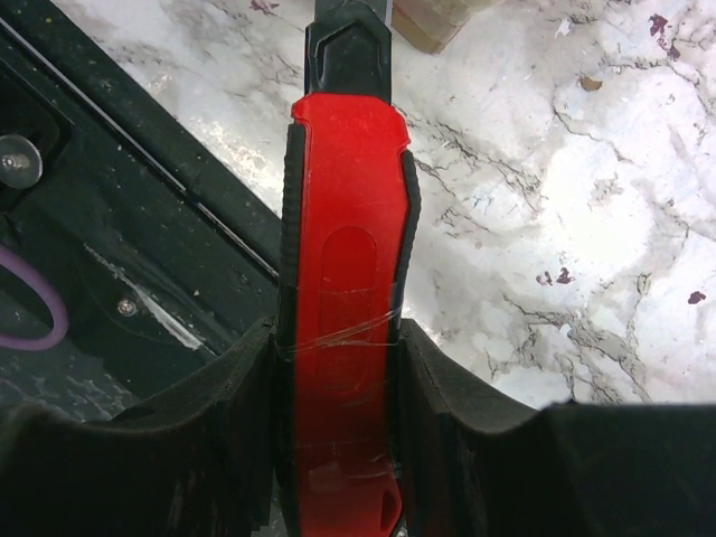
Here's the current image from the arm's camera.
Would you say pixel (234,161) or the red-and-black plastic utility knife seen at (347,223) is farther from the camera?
pixel (234,161)
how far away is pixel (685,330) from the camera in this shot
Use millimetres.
260 mm
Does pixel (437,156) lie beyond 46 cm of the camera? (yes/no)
no
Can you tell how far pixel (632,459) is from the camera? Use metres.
0.031 m
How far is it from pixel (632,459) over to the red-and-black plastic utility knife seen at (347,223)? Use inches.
3.2 in
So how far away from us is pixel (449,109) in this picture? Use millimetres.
233 mm
